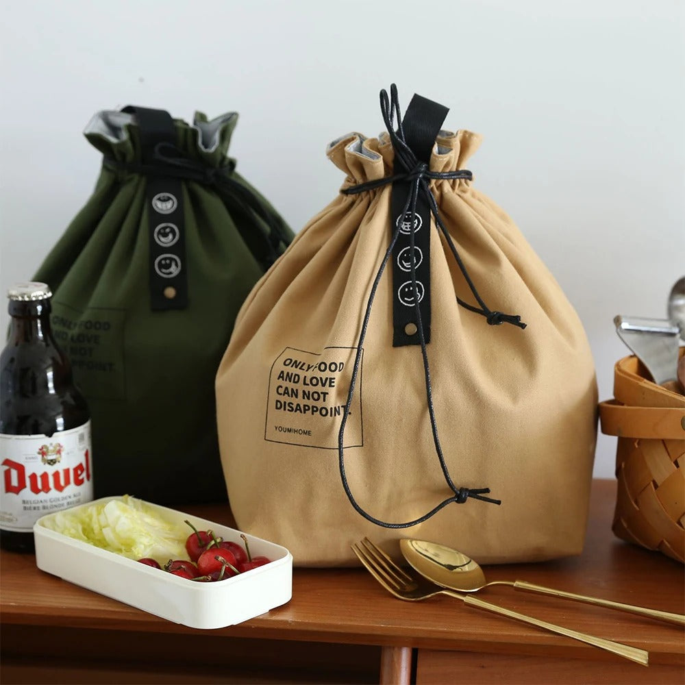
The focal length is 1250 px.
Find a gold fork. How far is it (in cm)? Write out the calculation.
Pixel: (430, 589)
Edge pixels: (352, 550), (646, 661)
Apparent size = √((646 − 352)² + (661 − 550)²) = 314 px
True size ≈ 21.0 cm
Depth = focal length × true size ÷ apparent size = 1250 × 21.0 ÷ 314 = 83.6 cm
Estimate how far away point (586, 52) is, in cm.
105.1
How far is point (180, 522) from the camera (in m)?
0.89
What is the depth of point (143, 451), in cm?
95.9
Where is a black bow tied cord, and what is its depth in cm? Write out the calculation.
Pixel: (492, 316)
Edge pixels: (396, 87), (420, 522)
Apparent size = √((420 − 396)² + (522 − 87)²) = 436 px
True size ≈ 29.5 cm
Depth = focal length × true size ÷ apparent size = 1250 × 29.5 ÷ 436 = 84.6 cm
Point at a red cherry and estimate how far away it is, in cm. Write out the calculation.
Pixel: (197, 542)
Edge pixels: (192, 559), (201, 530)
Apparent size = √((201 − 192)² + (559 − 530)²) = 30 px
True size ≈ 2.1 cm
Depth = focal length × true size ÷ apparent size = 1250 × 2.1 ÷ 30 = 87.5 cm
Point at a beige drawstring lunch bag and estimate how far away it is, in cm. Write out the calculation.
Pixel: (407, 370)
Edge pixels: (394, 90), (425, 538)
Apparent size = √((425 − 394)² + (538 − 90)²) = 449 px
True size ≈ 30.6 cm
Depth = focal length × true size ÷ apparent size = 1250 × 30.6 ÷ 449 = 85.2 cm
